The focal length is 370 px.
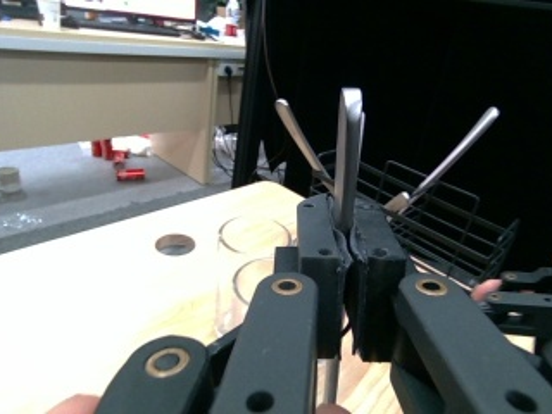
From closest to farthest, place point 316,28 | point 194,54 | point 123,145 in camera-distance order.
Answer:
point 316,28 → point 194,54 → point 123,145

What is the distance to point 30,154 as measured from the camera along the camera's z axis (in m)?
2.14

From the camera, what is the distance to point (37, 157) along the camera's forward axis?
82.90 inches

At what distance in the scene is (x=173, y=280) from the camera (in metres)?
0.42

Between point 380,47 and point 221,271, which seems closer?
point 221,271

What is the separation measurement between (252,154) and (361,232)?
158.2cm

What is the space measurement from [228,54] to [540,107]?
137.0cm

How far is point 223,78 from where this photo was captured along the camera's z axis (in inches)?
74.28

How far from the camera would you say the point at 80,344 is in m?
0.34

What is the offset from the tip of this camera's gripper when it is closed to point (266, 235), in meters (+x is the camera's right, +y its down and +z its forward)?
(-0.027, 0.020, 0.235)

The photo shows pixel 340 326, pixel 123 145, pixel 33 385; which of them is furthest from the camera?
pixel 123 145

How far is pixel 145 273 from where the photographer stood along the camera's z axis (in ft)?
1.40

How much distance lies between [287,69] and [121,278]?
4.030 feet

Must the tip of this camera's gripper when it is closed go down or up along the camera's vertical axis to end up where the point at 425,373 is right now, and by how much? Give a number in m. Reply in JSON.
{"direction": "down", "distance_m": 0.026}

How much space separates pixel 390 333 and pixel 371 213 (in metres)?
0.04

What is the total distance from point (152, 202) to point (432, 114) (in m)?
1.33

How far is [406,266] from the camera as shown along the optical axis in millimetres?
80

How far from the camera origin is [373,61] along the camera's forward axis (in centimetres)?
123.3

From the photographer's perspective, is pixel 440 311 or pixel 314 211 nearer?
pixel 440 311

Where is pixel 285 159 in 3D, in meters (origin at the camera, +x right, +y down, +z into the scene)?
(0.046, -0.215, 1.694)

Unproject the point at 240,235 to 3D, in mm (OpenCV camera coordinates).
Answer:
(-31, 26, 342)

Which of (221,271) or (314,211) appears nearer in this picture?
(314,211)

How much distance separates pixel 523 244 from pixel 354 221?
1.17 meters

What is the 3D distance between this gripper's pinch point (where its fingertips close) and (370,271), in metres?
0.03

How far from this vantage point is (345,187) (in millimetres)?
92

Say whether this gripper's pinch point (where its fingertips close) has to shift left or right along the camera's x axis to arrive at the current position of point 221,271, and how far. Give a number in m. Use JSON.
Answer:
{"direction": "left", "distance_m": 0.064}

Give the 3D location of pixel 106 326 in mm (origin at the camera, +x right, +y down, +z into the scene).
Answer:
(-156, 111, 355)
